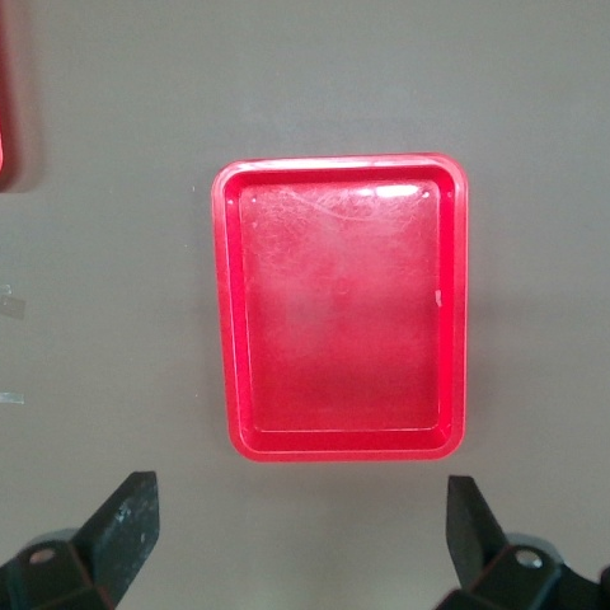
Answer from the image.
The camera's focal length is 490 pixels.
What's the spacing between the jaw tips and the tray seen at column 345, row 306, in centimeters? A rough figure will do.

40

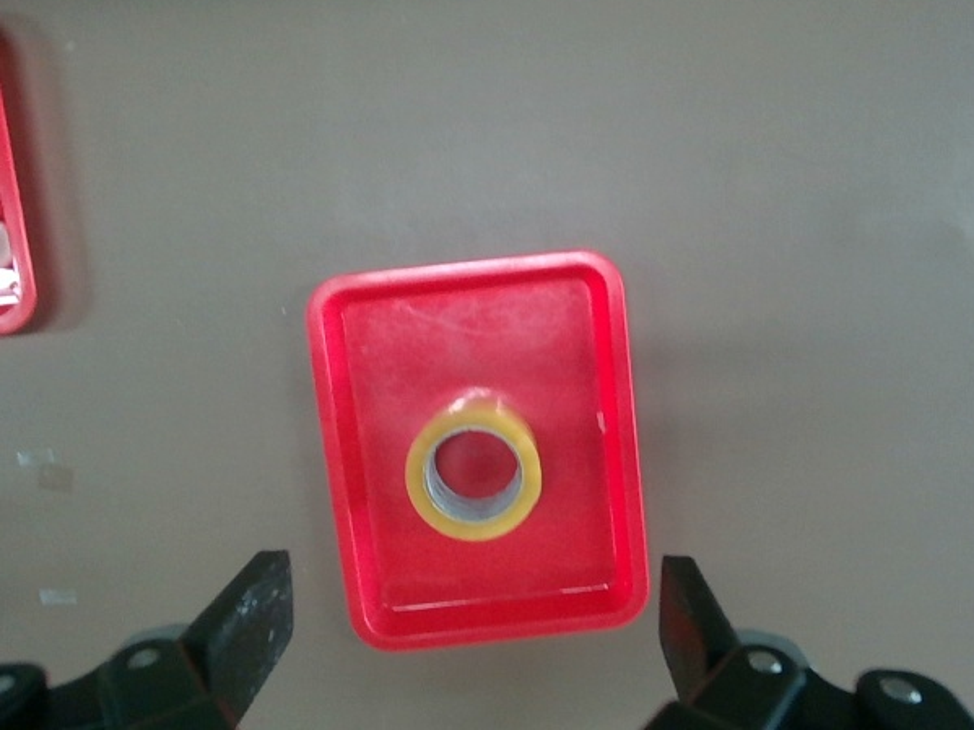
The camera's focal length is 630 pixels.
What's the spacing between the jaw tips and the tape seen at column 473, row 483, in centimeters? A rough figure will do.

42

